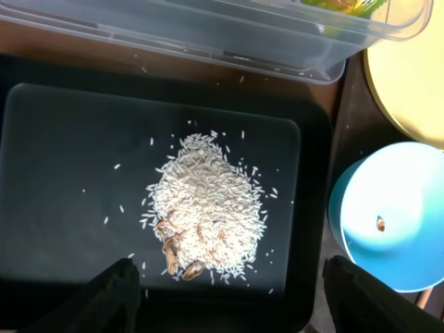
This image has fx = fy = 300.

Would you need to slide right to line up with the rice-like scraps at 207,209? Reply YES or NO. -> NO.
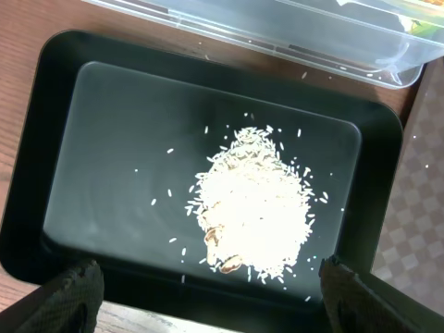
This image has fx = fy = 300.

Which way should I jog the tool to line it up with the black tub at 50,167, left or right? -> Left.
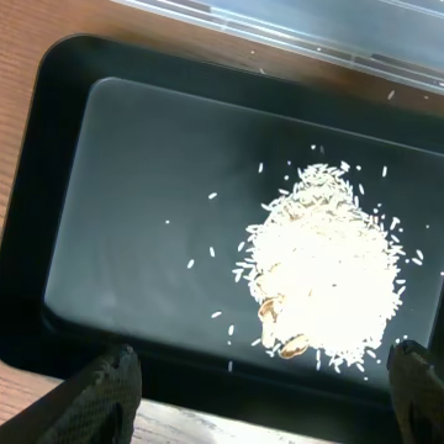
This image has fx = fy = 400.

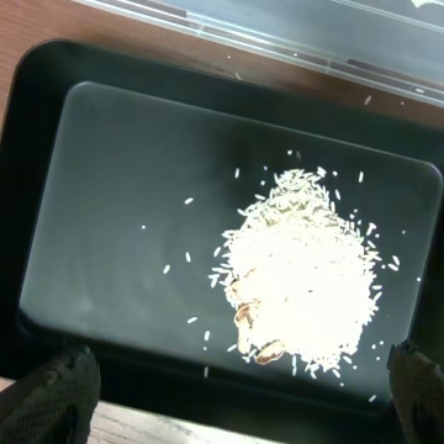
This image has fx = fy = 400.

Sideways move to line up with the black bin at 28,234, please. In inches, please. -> 5.2 inches left.
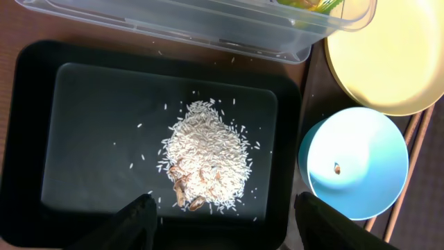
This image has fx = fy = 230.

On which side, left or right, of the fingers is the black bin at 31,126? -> Left.
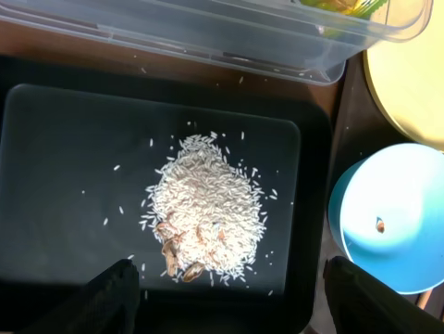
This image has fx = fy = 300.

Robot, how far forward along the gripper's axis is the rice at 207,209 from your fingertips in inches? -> 5.7 inches.
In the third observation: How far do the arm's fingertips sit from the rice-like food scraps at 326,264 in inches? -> 6.4 inches.
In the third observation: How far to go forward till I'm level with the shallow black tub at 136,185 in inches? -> 6.6 inches.
